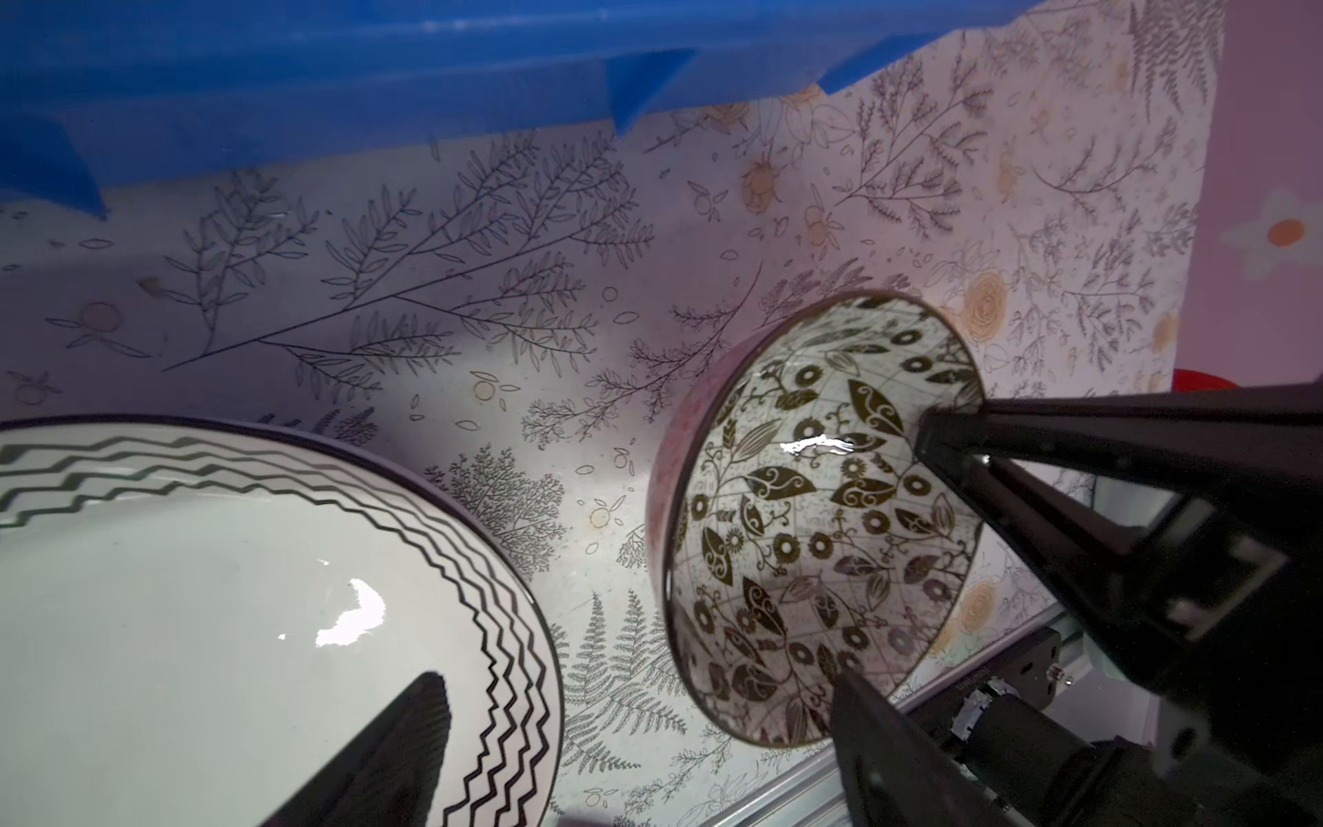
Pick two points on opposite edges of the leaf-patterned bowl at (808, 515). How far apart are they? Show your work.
Physical size ≈ 11.7 cm
Edge pixels: (811, 743), (818, 302)
Apparent size = √((818 - 811)² + (743 - 302)²) = 441 px
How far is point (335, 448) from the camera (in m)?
0.119
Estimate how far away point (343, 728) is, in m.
0.173
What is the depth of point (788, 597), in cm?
17.0
